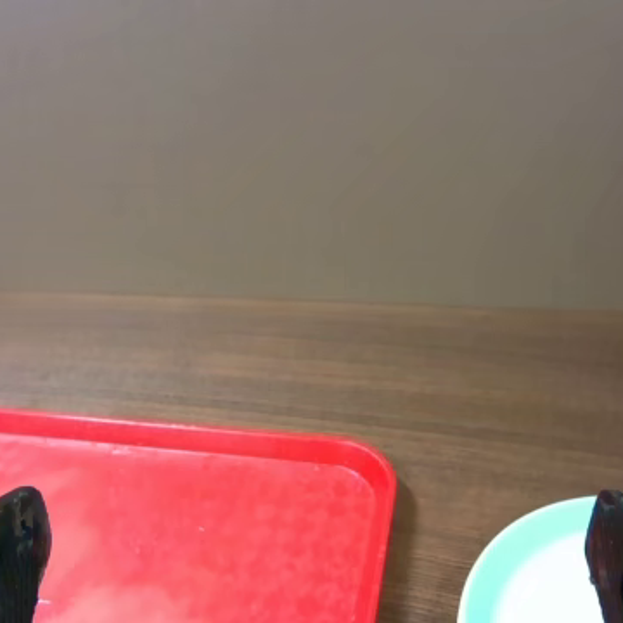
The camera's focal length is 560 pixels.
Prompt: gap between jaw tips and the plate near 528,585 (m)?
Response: 0.245 meters

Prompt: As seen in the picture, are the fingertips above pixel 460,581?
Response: yes

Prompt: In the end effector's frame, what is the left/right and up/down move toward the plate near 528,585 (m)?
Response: 0.107 meters right, then 0.177 meters down

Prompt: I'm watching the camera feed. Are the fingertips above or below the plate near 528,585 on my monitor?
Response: above

